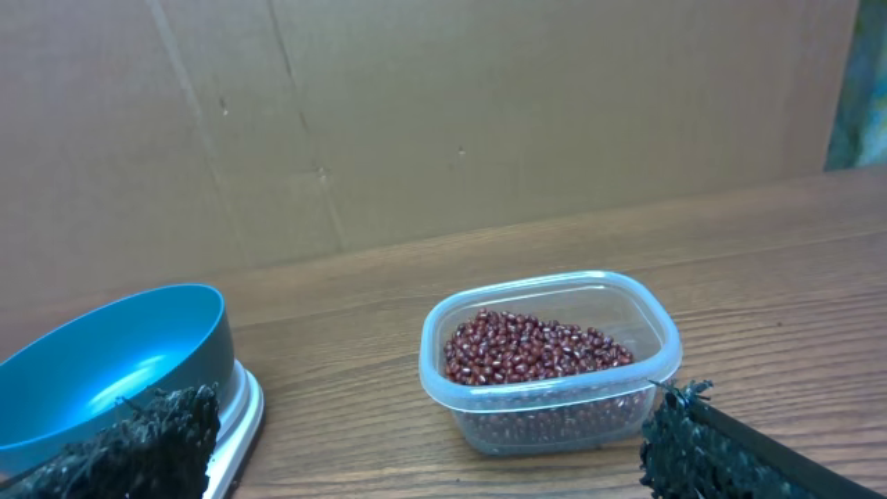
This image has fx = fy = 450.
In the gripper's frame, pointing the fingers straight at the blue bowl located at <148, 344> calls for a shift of 0.257 m to the left and 0.168 m down.
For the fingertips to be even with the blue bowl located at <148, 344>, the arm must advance 0.247 m.
